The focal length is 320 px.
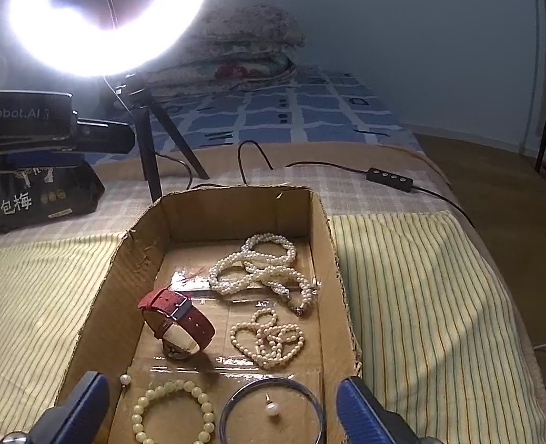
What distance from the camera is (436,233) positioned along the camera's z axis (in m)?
0.346

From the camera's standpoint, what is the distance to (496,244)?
35.52 inches

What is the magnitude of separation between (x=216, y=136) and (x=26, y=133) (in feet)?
2.097

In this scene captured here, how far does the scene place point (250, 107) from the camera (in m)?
0.919

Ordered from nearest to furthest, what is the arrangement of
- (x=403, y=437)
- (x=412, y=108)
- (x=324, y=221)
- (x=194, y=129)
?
(x=403, y=437), (x=324, y=221), (x=194, y=129), (x=412, y=108)

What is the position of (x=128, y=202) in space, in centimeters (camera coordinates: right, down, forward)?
(-22.0, -3.6, 46.4)

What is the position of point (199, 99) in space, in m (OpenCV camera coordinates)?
(-0.240, -0.440, 1.064)

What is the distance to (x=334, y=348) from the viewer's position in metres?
0.204

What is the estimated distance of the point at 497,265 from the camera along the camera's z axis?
0.825 m

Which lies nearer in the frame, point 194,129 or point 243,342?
point 243,342

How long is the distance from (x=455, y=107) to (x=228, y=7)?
4.253 ft

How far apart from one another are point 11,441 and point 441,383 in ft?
0.872

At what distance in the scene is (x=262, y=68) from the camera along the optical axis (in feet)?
3.510

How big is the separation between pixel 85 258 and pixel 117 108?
1.009 m

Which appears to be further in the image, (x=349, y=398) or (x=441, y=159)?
(x=441, y=159)

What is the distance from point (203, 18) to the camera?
37.54 inches

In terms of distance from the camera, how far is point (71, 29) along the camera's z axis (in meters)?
0.316

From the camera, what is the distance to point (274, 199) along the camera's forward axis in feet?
1.085

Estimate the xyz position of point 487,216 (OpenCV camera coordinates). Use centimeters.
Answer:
(81.2, -6.4, 102.9)

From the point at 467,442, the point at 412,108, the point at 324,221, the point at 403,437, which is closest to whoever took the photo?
the point at 403,437

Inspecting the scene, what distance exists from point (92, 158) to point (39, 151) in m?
0.613

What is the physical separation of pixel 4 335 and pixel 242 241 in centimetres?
29.7

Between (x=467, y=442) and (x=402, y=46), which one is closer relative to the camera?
(x=467, y=442)
